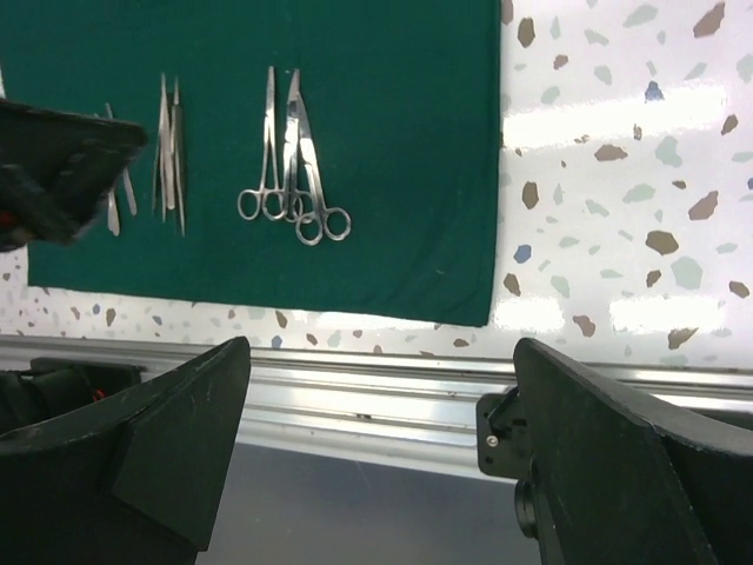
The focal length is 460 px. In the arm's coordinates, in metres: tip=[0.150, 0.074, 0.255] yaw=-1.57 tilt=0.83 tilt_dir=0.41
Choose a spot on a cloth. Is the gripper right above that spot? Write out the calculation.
Cloth: at (400, 118)
Spot straight below the gripper: (506, 274)
Offset right in the image ≈ -0.088 m
Offset up in the image ≈ 0.126 m
Image right, in the arm's axes = (cos(yaw), sin(yaw)) = (cos(-1.57), sin(-1.57)) = (0.001, -1.000)
Image up, in the arm's axes = (-sin(yaw), cos(yaw)) = (1.000, 0.001)
Move = offset right * image right + offset up * image up = -0.088 * (0.001, -1.000) + 0.126 * (1.000, 0.001) = (0.126, 0.088) m
Target = tip + move = (0.150, 0.074) + (0.126, 0.088) = (0.276, 0.162) m
Distance to move = sqrt(0.126^2 + 0.088^2) = 0.154 m
Lined up (within 0.02 m)? 0.154 >= 0.02, so no
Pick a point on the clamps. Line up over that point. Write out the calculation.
Clamps: at (292, 165)
Spot straight below the gripper: (506, 274)
Offset right in the image ≈ -0.193 m
Offset up in the image ≈ 0.093 m
Image right, in the arm's axes = (cos(yaw), sin(yaw)) = (cos(-1.57), sin(-1.57)) = (0.001, -1.000)
Image up, in the arm's axes = (-sin(yaw), cos(yaw)) = (1.000, 0.001)
Move = offset right * image right + offset up * image up = -0.193 * (0.001, -1.000) + 0.093 * (1.000, 0.001) = (0.093, 0.193) m
Target = tip + move = (0.150, 0.074) + (0.093, 0.193) = (0.243, 0.267) m
Distance to move = sqrt(0.093^2 + 0.193^2) = 0.214 m
Lined up to begin with (within 0.02 m)? 0.214 >= 0.02, so no
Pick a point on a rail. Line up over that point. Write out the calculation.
Rail: at (354, 390)
Spot straight below the gripper: (506, 274)
Offset right in the image ≈ -0.137 m
Offset up in the image ≈ -0.117 m
Image right, in the arm's axes = (cos(yaw), sin(yaw)) = (cos(-1.57), sin(-1.57)) = (0.001, -1.000)
Image up, in the arm's axes = (-sin(yaw), cos(yaw)) = (1.000, 0.001)
Move = offset right * image right + offset up * image up = -0.137 * (0.001, -1.000) + (-0.117) * (1.000, 0.001) = (-0.117, 0.137) m
Target = tip + move = (0.150, 0.074) + (-0.117, 0.137) = (0.033, 0.211) m
Distance to move = sqrt((-0.117)^2 + 0.137^2) = 0.180 m
Lined up to begin with (within 0.02 m)? 0.180 >= 0.02, so no
